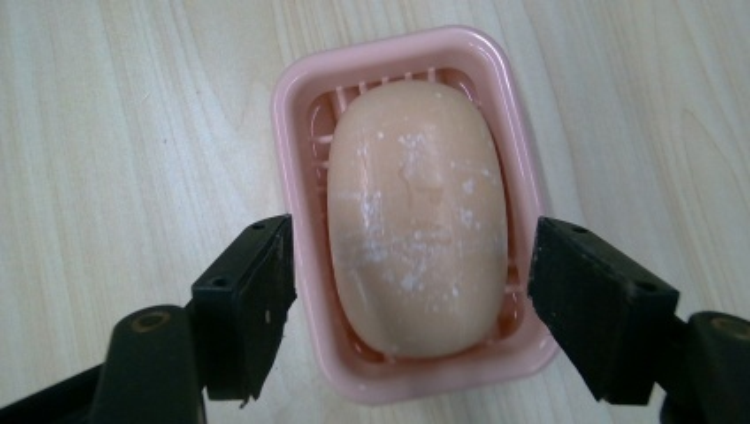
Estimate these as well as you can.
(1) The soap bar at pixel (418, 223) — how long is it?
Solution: The overall length of the soap bar at pixel (418, 223) works out to 8.9cm.
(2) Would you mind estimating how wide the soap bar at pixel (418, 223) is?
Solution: To fit around the soap bar at pixel (418, 223), the fingers should spread 5.7cm.
